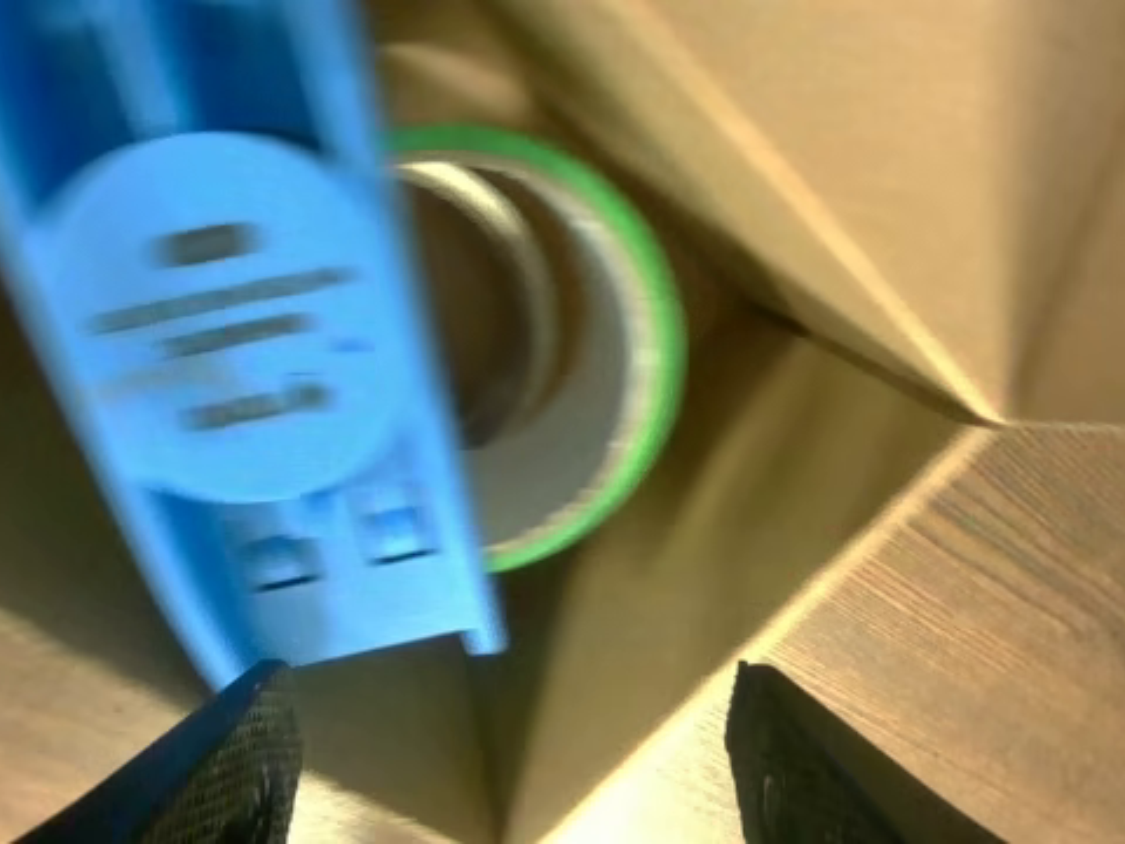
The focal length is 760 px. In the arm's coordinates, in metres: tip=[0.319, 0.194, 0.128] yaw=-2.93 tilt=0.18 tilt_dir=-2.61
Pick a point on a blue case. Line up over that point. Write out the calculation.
Blue case: pixel (158, 125)
Spot straight below the gripper: (478, 532)
Gap right in the picture: about -0.042 m
Gap up in the picture: about 0.066 m
Picture right, in the arm's axes = (cos(yaw), sin(yaw)) = (cos(-2.93), sin(-2.93)) = (-0.978, -0.210)
Picture up, in the arm's axes = (-sin(yaw), cos(yaw)) = (0.210, -0.978)
Move = gap right * picture right + gap up * picture up = -0.042 * (-0.978, -0.210) + 0.066 * (0.210, -0.978) = (0.055, -0.056) m
Goal = tip + move = (0.319, 0.194) + (0.055, -0.056) = (0.374, 0.138) m
Distance to move = sqrt(0.055^2 + (-0.056)^2) = 0.078 m
Already lined up (within 0.02 m)? 0.078 >= 0.02, so no
